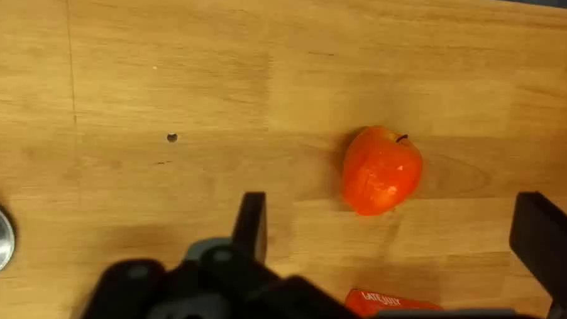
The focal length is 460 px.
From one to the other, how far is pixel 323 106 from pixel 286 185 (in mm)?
90

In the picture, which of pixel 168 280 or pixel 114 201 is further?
pixel 114 201

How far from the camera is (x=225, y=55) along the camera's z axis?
0.41 meters

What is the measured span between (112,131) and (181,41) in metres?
0.10

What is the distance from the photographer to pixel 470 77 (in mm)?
472

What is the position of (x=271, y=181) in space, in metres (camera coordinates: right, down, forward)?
(-0.012, 0.022, 0.468)

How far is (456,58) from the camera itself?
0.46 meters

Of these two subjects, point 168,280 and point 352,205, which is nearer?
point 168,280

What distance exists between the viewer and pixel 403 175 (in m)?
0.42

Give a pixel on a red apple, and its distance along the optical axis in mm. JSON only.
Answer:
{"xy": [377, 178], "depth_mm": 418}

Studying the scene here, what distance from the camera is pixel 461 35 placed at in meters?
0.45

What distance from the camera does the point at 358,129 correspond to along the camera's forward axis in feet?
1.53

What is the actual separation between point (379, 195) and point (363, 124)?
8.2 cm

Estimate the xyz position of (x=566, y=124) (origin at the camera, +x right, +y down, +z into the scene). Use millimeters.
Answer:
(332, -41, 523)

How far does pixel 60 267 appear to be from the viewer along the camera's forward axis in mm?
453

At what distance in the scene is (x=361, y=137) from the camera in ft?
1.47

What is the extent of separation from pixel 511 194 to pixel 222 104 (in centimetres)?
36.4
